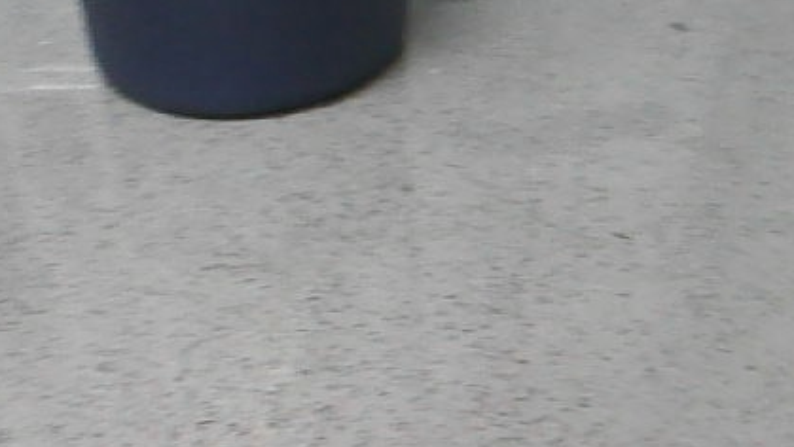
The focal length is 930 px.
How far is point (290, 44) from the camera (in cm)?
40.1
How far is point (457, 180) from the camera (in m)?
0.377
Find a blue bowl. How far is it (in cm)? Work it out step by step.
Pixel: (237, 19)
Endpoints: (88, 20), (404, 20)
Span in the image = 404 - 88 = 316 px
Real span: about 14.5 cm
Depth = focal length * real span / span in the image = 930 * 14.5 / 316 = 42.7 cm
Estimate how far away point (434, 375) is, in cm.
30.0
